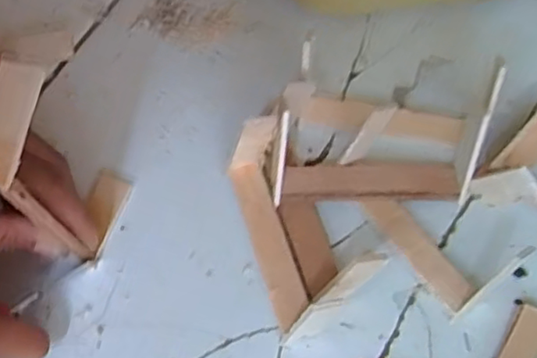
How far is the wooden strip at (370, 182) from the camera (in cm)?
33.9
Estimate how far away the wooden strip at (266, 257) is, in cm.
33.4
